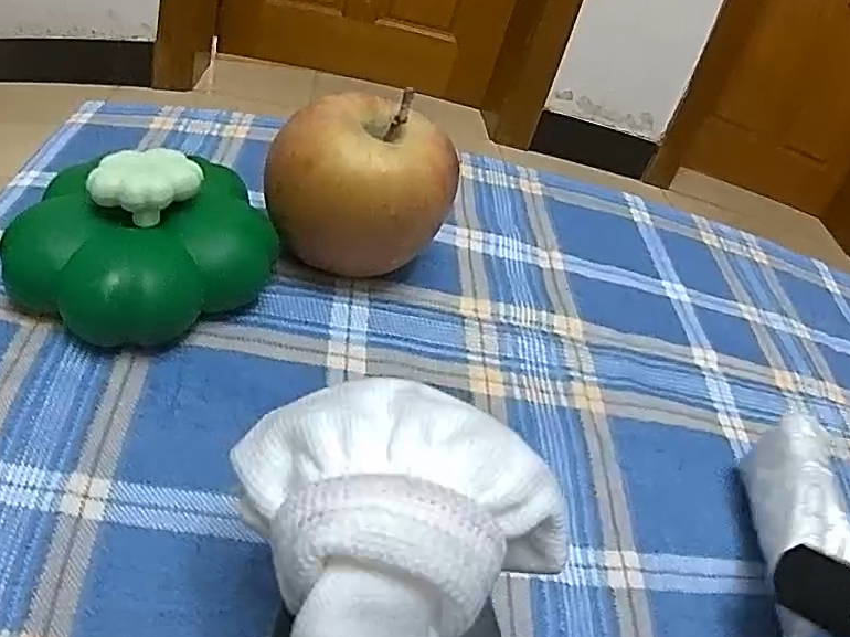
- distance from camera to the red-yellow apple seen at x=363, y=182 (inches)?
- 8.3 in.
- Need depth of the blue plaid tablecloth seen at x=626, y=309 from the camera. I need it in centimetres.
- 27.8 cm.
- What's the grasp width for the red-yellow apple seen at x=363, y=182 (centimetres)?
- 6.8 cm.
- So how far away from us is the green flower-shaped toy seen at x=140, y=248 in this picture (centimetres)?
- 19.4 cm.
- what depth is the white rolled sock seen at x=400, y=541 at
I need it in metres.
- 0.096 m.
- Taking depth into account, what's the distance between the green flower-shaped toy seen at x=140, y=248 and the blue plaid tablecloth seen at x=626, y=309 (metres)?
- 0.196 m.
